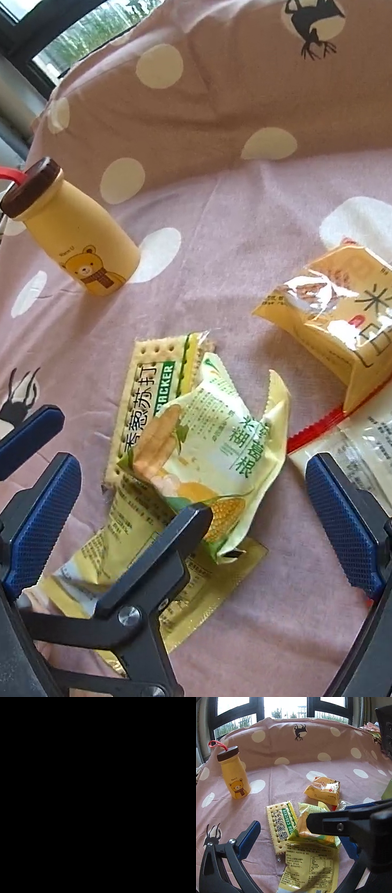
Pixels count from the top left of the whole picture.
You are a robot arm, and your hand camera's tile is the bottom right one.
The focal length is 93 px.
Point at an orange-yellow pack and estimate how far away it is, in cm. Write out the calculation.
Pixel: (322, 790)
Edges: (310, 784), (339, 795)
Size in pixels = √((339 − 310)² + (795 − 784)²) = 31 px
Physical size ≈ 6.9 cm
Distance = focal length × physical size / size in pixels = 93 × 6.9 / 31 = 20.7 cm
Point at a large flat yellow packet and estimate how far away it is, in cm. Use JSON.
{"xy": [309, 868], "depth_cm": 9.6}
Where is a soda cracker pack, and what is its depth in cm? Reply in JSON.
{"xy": [280, 823], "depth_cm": 15.2}
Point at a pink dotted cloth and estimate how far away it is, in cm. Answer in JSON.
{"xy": [283, 781], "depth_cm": 26.9}
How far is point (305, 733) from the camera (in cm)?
36.6
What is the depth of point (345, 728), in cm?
40.3
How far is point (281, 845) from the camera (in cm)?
12.5
